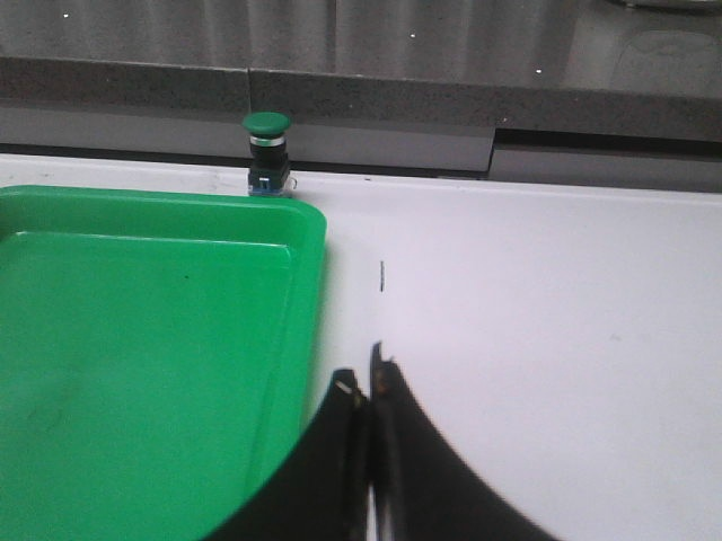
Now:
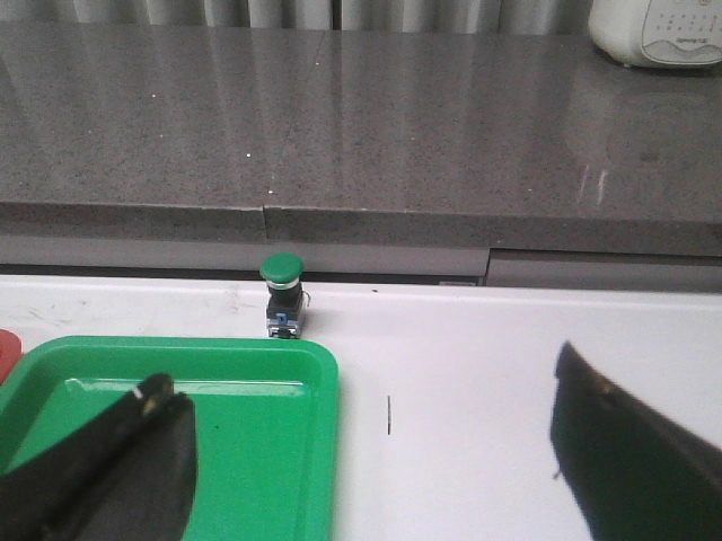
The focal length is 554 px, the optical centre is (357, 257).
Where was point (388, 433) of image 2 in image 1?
[381, 290]
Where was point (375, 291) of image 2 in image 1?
[368, 180]
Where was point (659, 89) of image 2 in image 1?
[667, 18]
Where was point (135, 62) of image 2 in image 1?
out of view
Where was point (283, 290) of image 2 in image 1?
[267, 147]
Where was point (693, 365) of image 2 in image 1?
[715, 247]
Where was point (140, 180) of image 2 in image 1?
[115, 47]
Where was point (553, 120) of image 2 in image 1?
[560, 31]
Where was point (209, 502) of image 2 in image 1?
[172, 339]
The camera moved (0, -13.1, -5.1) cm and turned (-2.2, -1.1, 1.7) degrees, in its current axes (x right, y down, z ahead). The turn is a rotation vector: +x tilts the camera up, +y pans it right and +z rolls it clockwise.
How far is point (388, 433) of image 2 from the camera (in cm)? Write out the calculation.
Match in image 1: (381, 290)
Lens distortion: small
Corrected for the turn = (381, 290) rotated by (2.2, 1.1, -1.7) degrees = (392, 268)
Disparity in y = 268 - 433 = -165 px
Pixels from centre = 268 - 257 = 11 px
Depth = (focal length * move down - pixels from centre * move ahead) / disparity = (554 * (-13.1) - 11 * (-5.1)) / (-165) = (-7257.4 - (-56.1)) / (-165) = -7201.3 / (-165) = 43.6 cm
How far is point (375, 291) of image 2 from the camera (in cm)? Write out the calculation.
Match in image 1: (368, 180)
Lens distortion: small
Corrected for the turn = (368, 180) rotated by (2.2, 1.1, -1.7) degrees = (376, 158)
Disparity in y = 158 - 291 = -133 px
Pixels from centre = 158 - 257 = -99 px
Depth = (focal length * move down - pixels from centre * move ahead) / disparity = (554 * (-13.1) - (-99) * (-5.1)) / (-133) = (-7257.4 - 504.9) / (-133) = -7762.3 / (-133) = 58.4 cm
